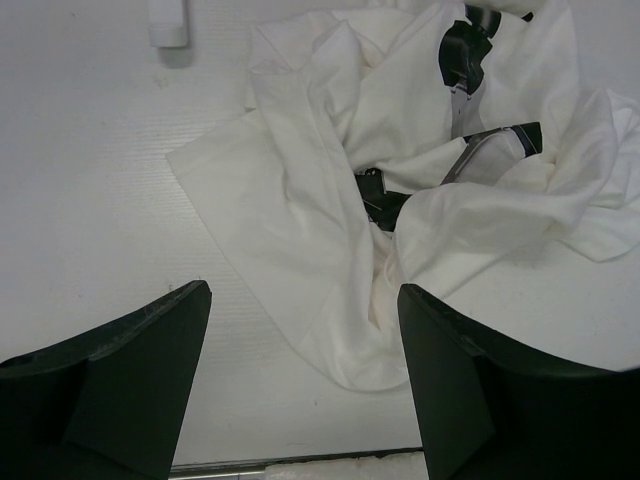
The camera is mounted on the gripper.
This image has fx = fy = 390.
> how far is the cloth at (x=350, y=95) in front of gripper along the direction its pointing
I need it in m. Answer in a sentence.
The remaining forward travel before the fingers are even with the cloth at (x=350, y=95) is 0.200 meters.
> how far left or right do the fingers have to go to be in line with the cloth at (x=350, y=95)
I need it in m. Answer in a sentence.
Seen from the wrist camera, the cloth at (x=350, y=95) is offset from the fingertips by 0.031 meters right.
